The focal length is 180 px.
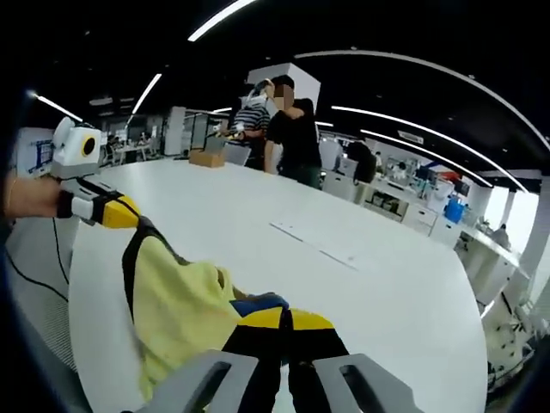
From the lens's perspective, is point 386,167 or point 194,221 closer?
point 194,221

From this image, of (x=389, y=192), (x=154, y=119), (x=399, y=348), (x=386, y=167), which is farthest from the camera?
(x=386, y=167)

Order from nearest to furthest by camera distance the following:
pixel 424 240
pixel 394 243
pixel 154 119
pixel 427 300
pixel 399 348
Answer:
pixel 399 348 → pixel 427 300 → pixel 394 243 → pixel 424 240 → pixel 154 119

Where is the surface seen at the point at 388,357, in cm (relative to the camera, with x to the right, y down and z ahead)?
(16.6, 20.9, 18.9)

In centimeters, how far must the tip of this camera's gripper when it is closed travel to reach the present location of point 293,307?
17.1

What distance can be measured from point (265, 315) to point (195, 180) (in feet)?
3.062

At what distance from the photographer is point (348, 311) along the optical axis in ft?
0.928

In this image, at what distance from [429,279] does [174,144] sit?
6187 millimetres

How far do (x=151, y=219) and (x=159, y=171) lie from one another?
745mm

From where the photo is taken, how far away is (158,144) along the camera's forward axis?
4.190m

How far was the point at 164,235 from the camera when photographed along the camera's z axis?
380mm

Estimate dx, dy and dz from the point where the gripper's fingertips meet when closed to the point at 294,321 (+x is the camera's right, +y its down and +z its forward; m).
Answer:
(-0.005, -0.002, -0.038)

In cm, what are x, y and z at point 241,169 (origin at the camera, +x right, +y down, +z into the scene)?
(-31.4, -40.4, 131.4)

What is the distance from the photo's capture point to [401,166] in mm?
4691

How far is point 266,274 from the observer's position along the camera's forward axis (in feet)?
1.126

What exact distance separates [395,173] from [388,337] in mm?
5940

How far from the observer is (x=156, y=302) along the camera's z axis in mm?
114

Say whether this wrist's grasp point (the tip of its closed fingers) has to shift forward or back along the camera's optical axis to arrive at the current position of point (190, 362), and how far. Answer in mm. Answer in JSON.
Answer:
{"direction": "back", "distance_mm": 81}

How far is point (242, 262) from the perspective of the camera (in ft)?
1.183

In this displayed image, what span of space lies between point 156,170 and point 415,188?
5.995 m

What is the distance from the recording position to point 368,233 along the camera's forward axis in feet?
2.032

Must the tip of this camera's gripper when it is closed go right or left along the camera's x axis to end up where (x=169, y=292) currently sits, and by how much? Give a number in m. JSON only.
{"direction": "left", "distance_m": 0.103}

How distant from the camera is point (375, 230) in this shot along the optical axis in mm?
669

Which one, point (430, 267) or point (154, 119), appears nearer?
point (430, 267)

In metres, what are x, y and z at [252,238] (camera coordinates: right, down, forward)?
(-0.076, 0.039, 0.452)

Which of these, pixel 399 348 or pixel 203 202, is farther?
pixel 203 202

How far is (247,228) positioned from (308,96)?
10.472ft
